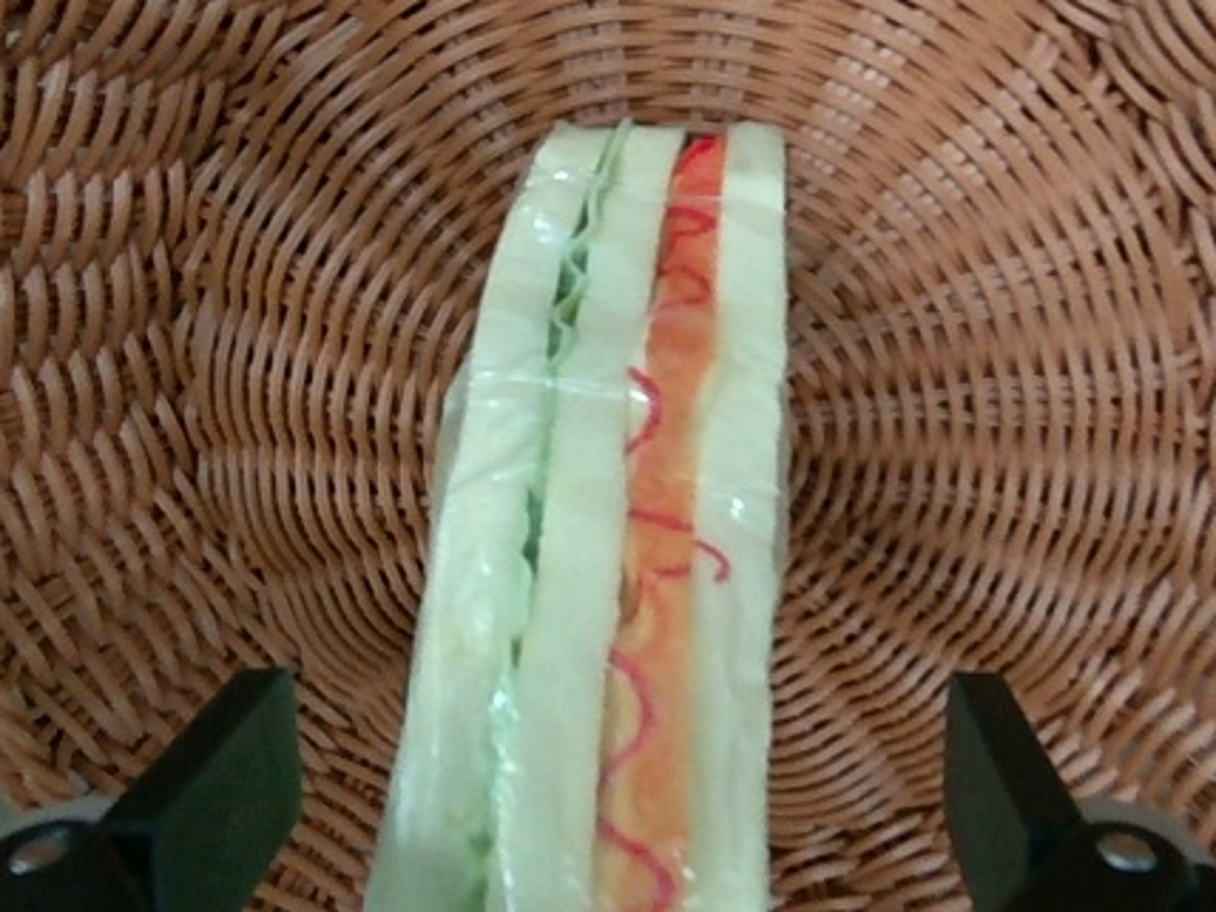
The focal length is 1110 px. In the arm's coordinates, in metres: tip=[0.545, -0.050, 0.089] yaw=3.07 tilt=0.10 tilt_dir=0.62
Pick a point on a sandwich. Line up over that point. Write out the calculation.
Sandwich: pixel (620, 578)
Spot straight below the gripper: (630, 688)
Offset right in the picture ≈ 0.000 m
Offset up in the picture ≈ 0.021 m
Picture right, in the arm's axes = (cos(yaw), sin(yaw)) = (cos(3.07), sin(3.07)) = (-0.997, 0.072)
Picture up, in the arm's axes = (-sin(yaw), cos(yaw)) = (-0.072, -0.997)
Move = offset right * picture right + offset up * picture up = 0.000 * (-0.997, 0.072) + 0.021 * (-0.072, -0.997) = (-0.002, -0.021) m
Target = tip + move = (0.545, -0.050) + (-0.002, -0.021) = (0.543, -0.071) m
Length of the move = sqrt((-0.002)^2 + (-0.021)^2) = 0.021 m
Lined up before the move (within 0.02 m)? 0.021 >= 0.02, so no
